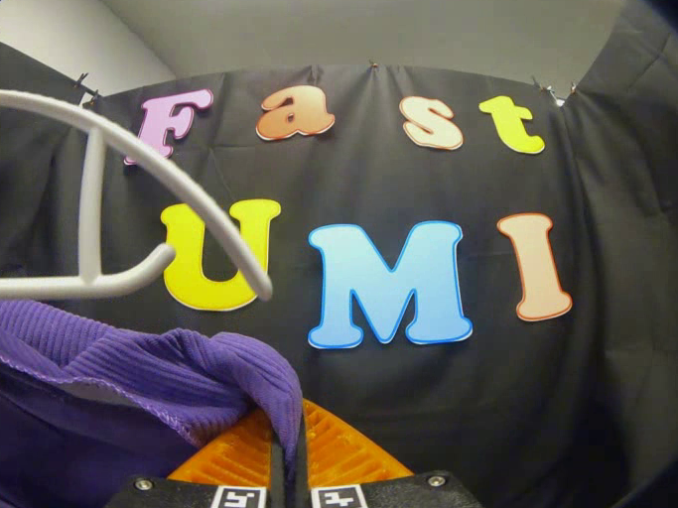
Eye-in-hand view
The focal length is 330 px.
- Between the surface at (212, 317) and the surface at (63, 66), what's closest to the camera?
A. the surface at (212, 317) B. the surface at (63, 66)
- A
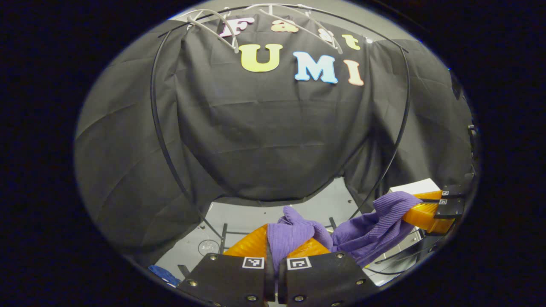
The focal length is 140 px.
- Between the surface at (362, 104) and the surface at (284, 249), what's closest to the camera?
A. the surface at (362, 104) B. the surface at (284, 249)
- B
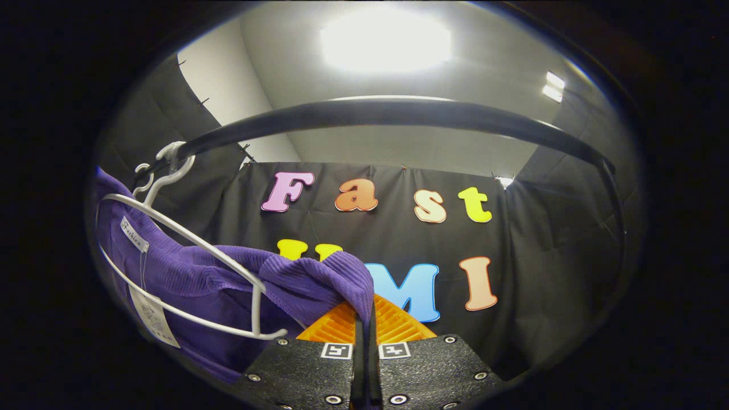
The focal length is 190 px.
- Between the surface at (388, 142) and the surface at (286, 198), what's closest to the camera?
A. the surface at (388, 142) B. the surface at (286, 198)
- B
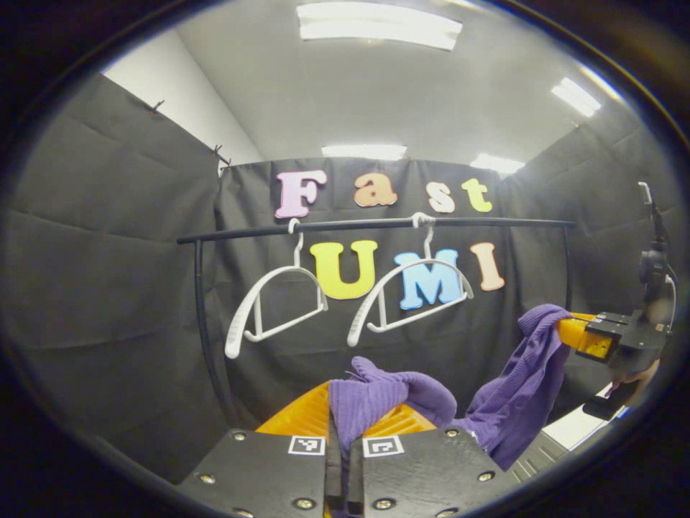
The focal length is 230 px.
- Between the surface at (406, 369) and the surface at (507, 289), what's closest to the camera?
A. the surface at (507, 289) B. the surface at (406, 369)
- B
